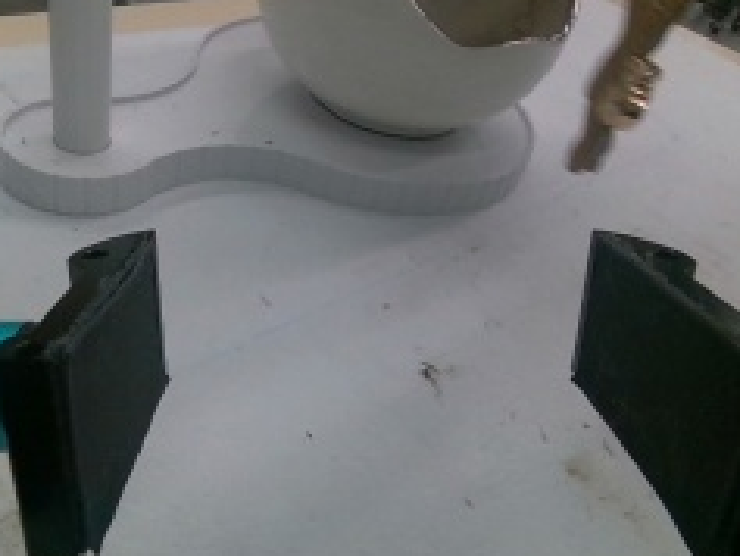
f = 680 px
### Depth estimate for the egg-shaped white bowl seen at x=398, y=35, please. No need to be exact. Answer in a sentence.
The estimated depth of the egg-shaped white bowl seen at x=398, y=35 from the camera is 245 millimetres.

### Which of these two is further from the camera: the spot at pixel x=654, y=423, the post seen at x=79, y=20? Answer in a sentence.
Of the spot at pixel x=654, y=423 and the post seen at x=79, y=20, the more remote from the camera is the post seen at x=79, y=20.

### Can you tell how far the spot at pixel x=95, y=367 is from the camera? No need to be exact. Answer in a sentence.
Relative to the camera, the spot at pixel x=95, y=367 sits at a depth of 80 millimetres.

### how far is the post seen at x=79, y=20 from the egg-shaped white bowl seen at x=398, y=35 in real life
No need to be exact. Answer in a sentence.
Taking depth into account, the egg-shaped white bowl seen at x=398, y=35 and the post seen at x=79, y=20 are 109 millimetres apart.

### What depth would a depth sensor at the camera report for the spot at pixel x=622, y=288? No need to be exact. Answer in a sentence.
Along the camera's viewing axis, the spot at pixel x=622, y=288 is 101 millimetres out.

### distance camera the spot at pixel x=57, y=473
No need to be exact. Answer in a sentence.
From the viewpoint of this photo, the spot at pixel x=57, y=473 is 75 millimetres away.

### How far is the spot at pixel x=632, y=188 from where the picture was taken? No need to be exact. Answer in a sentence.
In camera coordinates, the spot at pixel x=632, y=188 has a depth of 353 millimetres.

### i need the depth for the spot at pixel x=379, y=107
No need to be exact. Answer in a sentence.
The image puts the spot at pixel x=379, y=107 at a depth of 273 millimetres.

